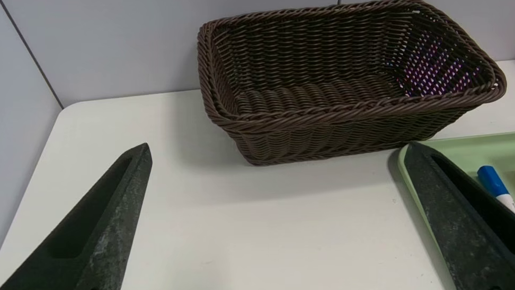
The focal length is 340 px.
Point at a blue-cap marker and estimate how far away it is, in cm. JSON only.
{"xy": [489, 179], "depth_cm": 35.0}
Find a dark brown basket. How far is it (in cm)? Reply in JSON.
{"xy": [338, 79], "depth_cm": 48.3}
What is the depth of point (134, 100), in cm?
49.6
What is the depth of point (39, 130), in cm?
44.7
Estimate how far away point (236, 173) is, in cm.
39.5
